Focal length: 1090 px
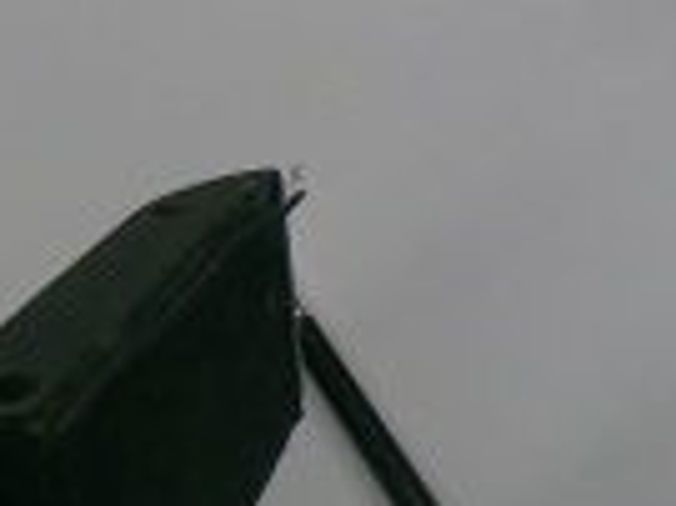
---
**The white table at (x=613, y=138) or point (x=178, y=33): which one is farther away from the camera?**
point (x=178, y=33)

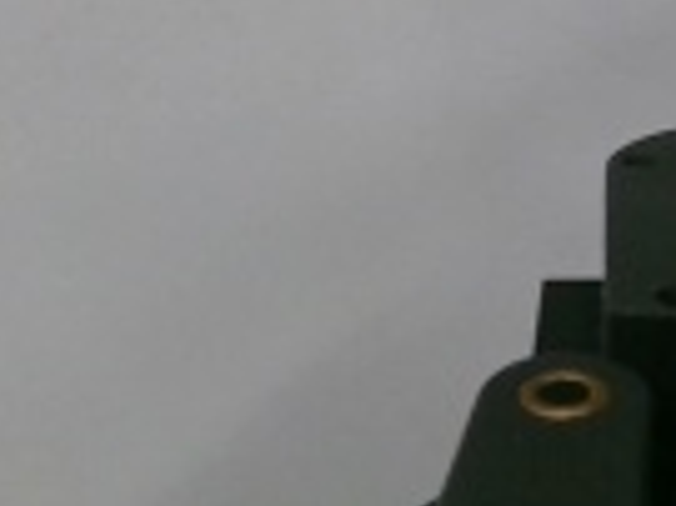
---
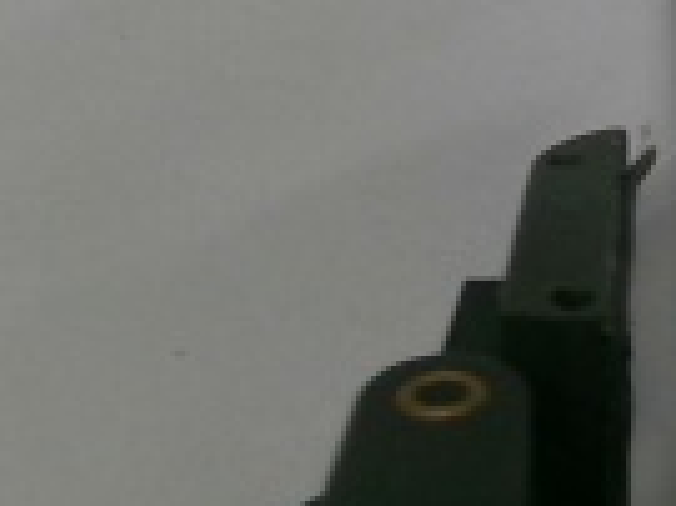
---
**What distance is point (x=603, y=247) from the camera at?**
approx. 0.077 m

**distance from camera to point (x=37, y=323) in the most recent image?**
approx. 0.127 m

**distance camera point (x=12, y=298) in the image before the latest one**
approx. 0.199 m

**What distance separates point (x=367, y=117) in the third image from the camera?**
approx. 0.122 m

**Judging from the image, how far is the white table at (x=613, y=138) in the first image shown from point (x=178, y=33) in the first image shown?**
approx. 0.134 m

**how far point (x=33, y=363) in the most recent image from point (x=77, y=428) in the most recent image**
approx. 0.009 m

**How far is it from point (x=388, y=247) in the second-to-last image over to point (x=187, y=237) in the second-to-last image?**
approx. 0.035 m

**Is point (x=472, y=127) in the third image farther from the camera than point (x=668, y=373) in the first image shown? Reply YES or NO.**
NO

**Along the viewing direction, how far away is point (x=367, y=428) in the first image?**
approx. 0.230 m

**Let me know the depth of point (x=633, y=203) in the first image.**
approx. 0.251 m

